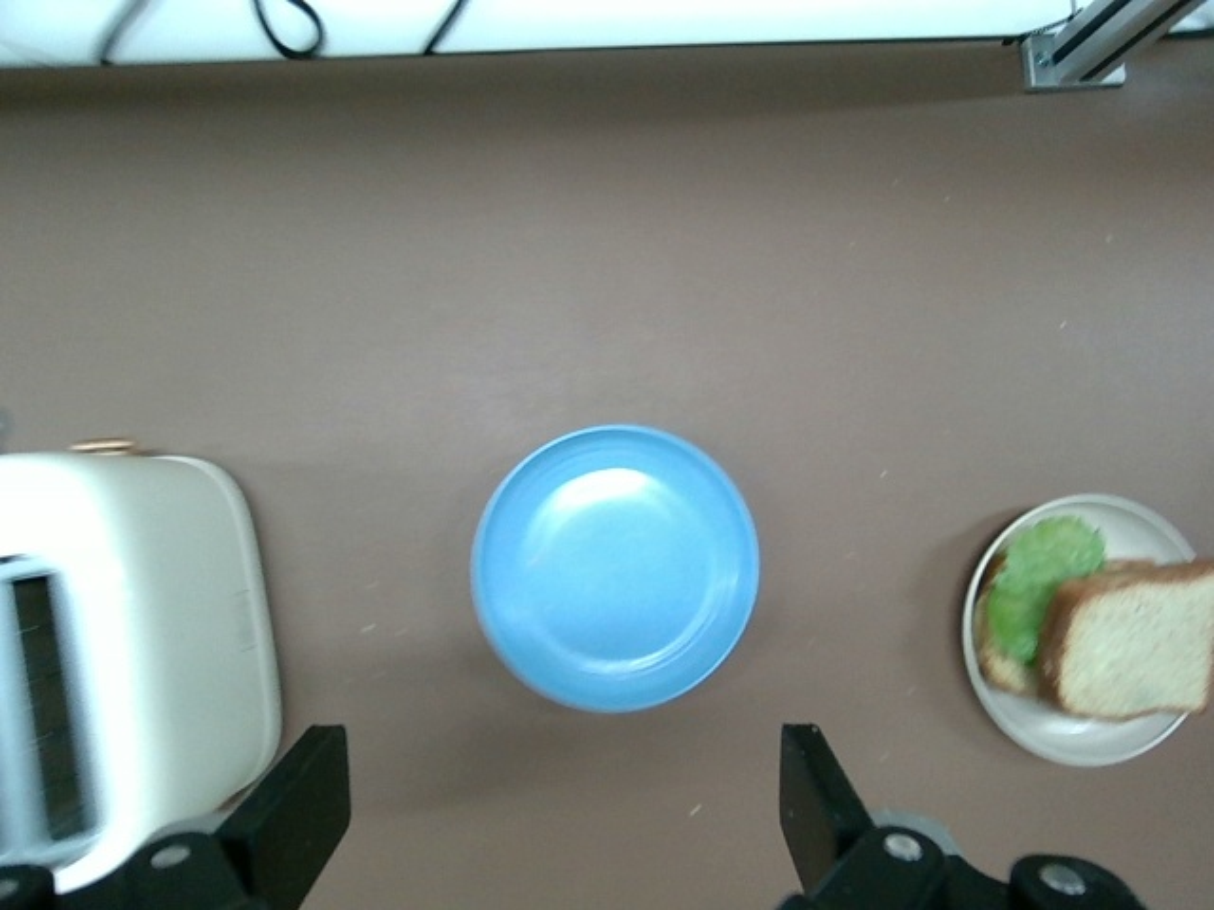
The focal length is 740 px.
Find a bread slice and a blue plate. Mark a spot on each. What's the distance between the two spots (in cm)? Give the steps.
Bread slice: at (1127, 636), depth ≈ 50.6 cm
Blue plate: at (617, 545), depth ≈ 53.0 cm
Difference in the image plane ≈ 36.0 cm
Depth difference = 53.0 - 50.6 = 2.4 cm
Straight-line distance = √(difference in the image plane² + depth difference²) = √(36.0² + 2.4²) = 36.1 cm
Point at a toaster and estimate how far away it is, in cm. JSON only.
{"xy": [141, 709], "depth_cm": 35.7}
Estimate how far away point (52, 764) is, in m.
0.36
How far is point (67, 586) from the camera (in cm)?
35.3
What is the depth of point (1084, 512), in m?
0.57
